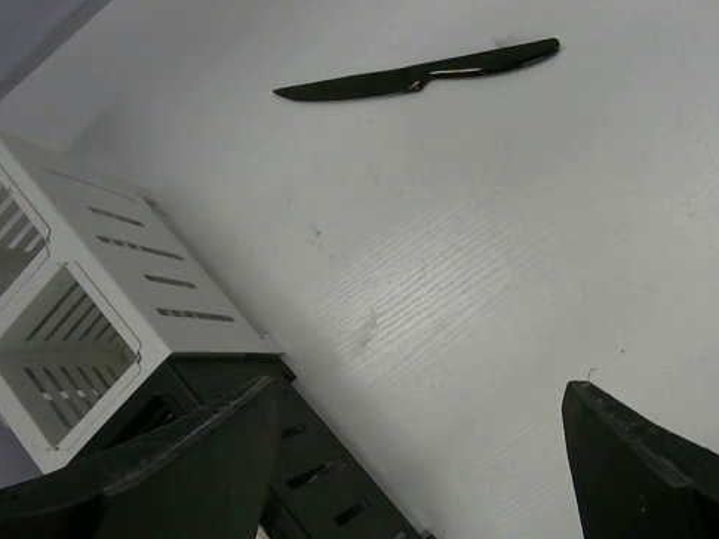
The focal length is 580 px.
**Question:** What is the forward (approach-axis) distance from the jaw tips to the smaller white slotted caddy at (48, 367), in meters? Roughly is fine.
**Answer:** 0.12

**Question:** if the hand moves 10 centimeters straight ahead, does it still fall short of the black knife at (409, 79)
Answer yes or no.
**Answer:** yes

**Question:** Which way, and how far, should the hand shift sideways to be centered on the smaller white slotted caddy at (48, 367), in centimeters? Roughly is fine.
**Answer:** 24 left

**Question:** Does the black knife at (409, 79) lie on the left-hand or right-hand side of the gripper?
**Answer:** left

